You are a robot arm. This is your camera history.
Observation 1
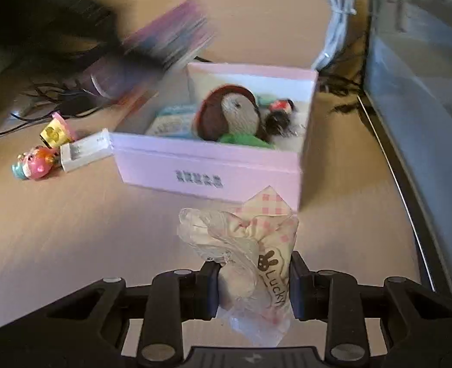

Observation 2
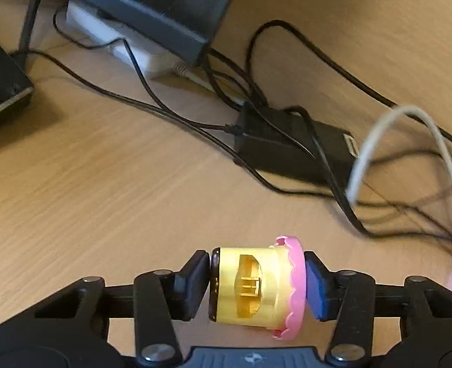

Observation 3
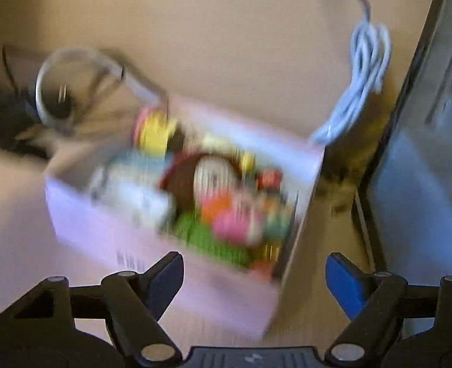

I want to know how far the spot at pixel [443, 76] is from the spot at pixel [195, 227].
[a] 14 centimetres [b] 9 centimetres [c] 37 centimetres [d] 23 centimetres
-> [d] 23 centimetres
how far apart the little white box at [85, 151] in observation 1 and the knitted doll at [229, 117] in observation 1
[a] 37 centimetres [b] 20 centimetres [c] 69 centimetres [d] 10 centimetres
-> [b] 20 centimetres
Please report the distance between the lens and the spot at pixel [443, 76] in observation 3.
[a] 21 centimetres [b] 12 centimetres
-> [a] 21 centimetres
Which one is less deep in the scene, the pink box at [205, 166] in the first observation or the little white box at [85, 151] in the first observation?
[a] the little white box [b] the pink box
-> [b] the pink box
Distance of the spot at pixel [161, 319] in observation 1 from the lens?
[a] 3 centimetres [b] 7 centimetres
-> [b] 7 centimetres
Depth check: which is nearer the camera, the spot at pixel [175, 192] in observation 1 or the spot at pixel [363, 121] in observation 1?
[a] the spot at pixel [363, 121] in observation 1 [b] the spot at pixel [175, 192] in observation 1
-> [b] the spot at pixel [175, 192] in observation 1
